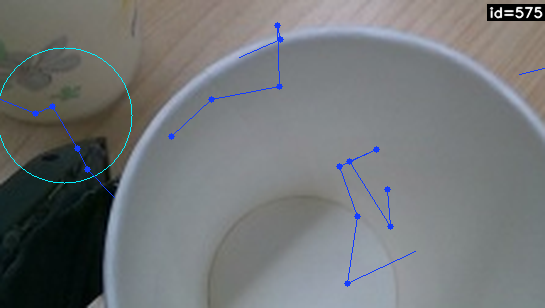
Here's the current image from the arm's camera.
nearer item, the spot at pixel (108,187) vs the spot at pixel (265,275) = The spot at pixel (108,187)
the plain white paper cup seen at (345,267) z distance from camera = 5.7 in
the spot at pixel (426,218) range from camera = 4.5 in
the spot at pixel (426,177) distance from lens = 4.2 in
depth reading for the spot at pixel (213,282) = 5.6 in
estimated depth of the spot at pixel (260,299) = 5.6 in
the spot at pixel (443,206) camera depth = 4.2 in
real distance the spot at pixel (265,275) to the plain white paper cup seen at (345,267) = 0.9 in
